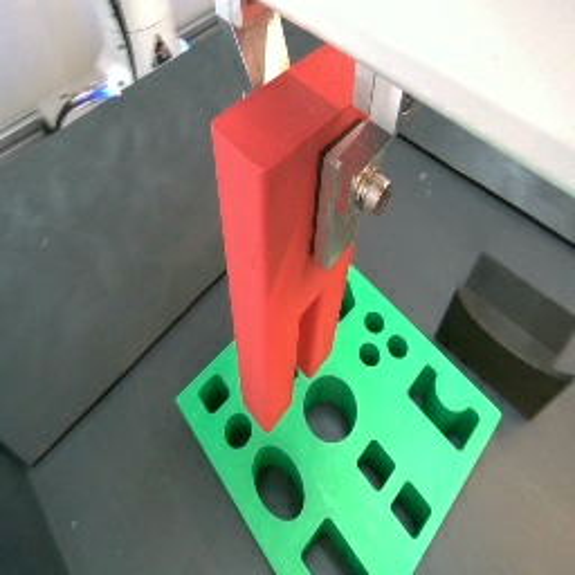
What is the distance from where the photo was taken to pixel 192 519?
349 millimetres

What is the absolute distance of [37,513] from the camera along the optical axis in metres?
0.346

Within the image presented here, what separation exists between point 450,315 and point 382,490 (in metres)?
0.175

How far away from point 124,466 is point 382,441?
10.63 inches

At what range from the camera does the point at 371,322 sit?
0.404 metres

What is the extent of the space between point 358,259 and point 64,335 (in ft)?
1.260

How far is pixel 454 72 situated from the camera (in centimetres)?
6.6

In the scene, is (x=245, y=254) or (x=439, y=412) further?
(x=439, y=412)

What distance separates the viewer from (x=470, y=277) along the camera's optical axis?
1.498 ft

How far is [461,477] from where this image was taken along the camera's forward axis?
31.3 cm

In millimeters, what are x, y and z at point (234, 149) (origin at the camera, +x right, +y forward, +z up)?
(-14, 108, 33)

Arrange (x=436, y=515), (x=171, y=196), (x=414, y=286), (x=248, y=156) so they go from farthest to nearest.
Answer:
(x=171, y=196), (x=414, y=286), (x=436, y=515), (x=248, y=156)

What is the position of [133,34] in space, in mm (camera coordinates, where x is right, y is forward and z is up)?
(-287, 680, 374)

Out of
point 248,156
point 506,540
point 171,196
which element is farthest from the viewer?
point 171,196

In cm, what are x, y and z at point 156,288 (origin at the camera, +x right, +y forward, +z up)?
(-15.9, 44.8, 0.1)

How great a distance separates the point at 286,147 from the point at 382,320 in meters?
0.312

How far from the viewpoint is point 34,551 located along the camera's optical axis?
30.9 cm

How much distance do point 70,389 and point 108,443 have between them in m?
0.062

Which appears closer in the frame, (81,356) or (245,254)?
(245,254)

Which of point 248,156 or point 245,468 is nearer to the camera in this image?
point 248,156

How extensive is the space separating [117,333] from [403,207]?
0.423m

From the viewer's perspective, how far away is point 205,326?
0.450 meters

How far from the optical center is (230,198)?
12.4 cm
